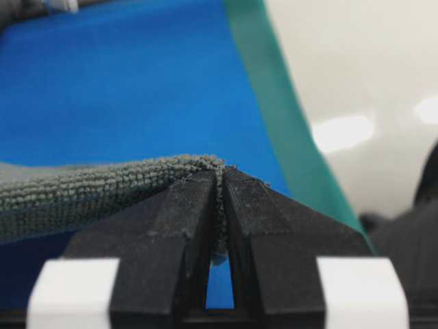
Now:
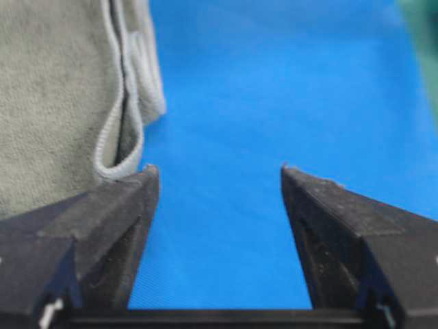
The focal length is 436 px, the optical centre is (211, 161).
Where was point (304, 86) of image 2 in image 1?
out of view
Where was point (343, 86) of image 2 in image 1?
out of view
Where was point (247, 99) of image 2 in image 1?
out of view
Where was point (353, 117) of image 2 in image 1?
out of view
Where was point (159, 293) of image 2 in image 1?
out of view
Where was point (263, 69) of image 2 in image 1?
out of view
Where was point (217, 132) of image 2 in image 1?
out of view
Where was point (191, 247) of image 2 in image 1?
out of view
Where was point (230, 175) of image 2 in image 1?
out of view
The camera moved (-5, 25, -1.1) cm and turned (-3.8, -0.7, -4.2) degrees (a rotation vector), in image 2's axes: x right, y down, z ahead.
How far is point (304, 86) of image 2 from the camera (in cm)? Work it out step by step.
Same point in image 1: out of view, so can't triangulate
Depth by eye ≈ 28.6 cm
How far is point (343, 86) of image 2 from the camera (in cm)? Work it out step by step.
Same point in image 1: out of view, so can't triangulate
Depth by eye ≈ 28.8 cm
